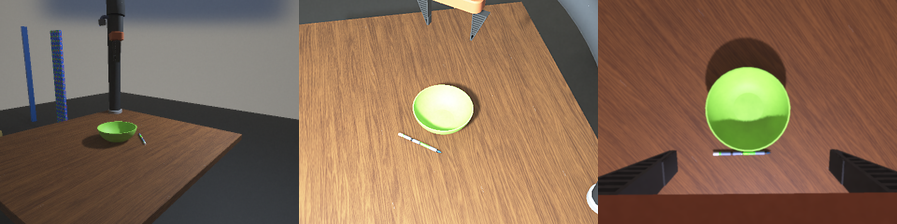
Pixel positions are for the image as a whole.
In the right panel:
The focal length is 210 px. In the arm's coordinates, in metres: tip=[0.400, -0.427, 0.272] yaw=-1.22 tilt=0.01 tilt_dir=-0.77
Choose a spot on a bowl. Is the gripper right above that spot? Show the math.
Bowl: at (748, 109)
Spot straight below the gripper: (751, 108)
Error right in the image ≈ -0.009 m
Error up in the image ≈ -0.002 m
Image right, in the arm's axes = (cos(yaw), sin(yaw)) = (cos(-1.22), sin(-1.22)) = (0.344, -0.939)
Image up, in the arm's axes = (-sin(yaw), cos(yaw)) = (0.939, 0.344)
Move = error right × image right + error up × image up = -0.009 × (0.344, -0.939) + (-0.002) × (0.939, 0.344) = (-0.005, 0.008) m
Target = tip + move = (0.400, -0.427) + (-0.005, 0.008) = (0.395, -0.419) m
Distance to move = √((-0.005)² + 0.008²) = 0.009 m
Lined up (within 0.02 m)? 0.009 < 0.02, so yes
